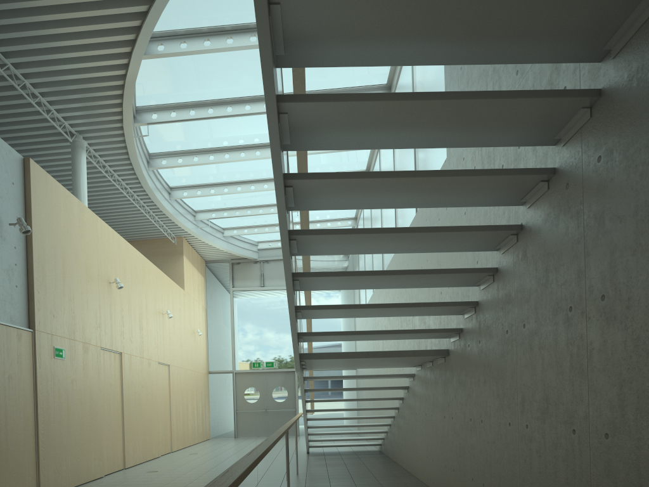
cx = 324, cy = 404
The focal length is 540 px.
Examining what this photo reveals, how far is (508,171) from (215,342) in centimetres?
1490

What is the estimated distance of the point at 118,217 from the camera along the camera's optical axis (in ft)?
40.0

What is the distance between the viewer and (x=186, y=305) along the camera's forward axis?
47.1 ft

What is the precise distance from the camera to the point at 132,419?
9804 mm

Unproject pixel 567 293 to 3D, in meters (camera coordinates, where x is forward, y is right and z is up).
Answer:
(2.90, 1.31, 0.60)

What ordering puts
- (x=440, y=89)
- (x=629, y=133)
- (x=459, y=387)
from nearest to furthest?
(x=629, y=133) < (x=459, y=387) < (x=440, y=89)

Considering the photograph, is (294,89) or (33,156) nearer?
(294,89)

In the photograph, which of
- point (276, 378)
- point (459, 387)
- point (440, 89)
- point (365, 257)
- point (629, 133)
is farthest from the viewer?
point (276, 378)

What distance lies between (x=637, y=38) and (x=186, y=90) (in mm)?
7644

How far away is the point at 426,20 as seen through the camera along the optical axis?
2198 mm

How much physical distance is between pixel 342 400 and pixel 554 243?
539 cm

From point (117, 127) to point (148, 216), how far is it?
3.62 m

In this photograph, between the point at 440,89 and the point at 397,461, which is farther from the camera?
the point at 397,461

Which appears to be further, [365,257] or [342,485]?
[365,257]

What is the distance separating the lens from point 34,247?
6.50 meters

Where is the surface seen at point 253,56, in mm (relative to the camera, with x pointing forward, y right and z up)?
(7572, -1003, 4891)

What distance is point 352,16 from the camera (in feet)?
7.09

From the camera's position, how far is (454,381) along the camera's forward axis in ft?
17.4

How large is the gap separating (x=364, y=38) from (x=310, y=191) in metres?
0.94

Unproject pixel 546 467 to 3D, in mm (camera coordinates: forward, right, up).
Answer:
(3236, 1331, -378)

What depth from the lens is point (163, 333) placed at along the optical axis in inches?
473

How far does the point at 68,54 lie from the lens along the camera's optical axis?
6.37 metres

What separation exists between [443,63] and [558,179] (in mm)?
950
